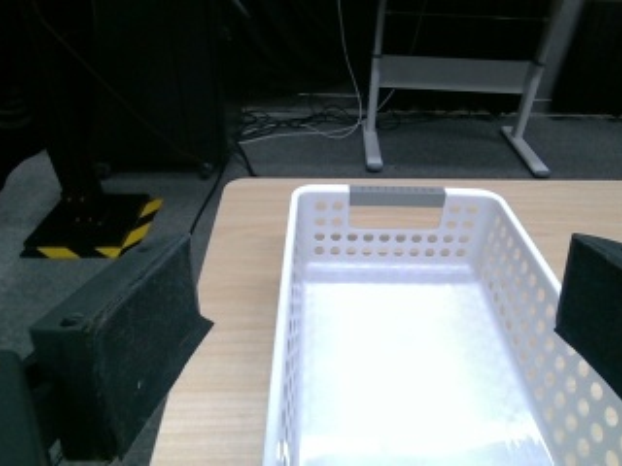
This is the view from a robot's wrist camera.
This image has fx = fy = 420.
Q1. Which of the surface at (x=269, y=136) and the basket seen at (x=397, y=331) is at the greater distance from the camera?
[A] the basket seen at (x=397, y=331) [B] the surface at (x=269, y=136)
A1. B

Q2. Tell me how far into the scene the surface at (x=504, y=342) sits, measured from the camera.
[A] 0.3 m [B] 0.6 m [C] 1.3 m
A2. A

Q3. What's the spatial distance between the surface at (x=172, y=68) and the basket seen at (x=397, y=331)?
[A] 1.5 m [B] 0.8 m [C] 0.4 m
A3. A

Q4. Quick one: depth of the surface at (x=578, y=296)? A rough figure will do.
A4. 0.1 m.

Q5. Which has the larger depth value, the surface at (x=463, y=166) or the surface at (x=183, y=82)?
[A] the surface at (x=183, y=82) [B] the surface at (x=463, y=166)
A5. B

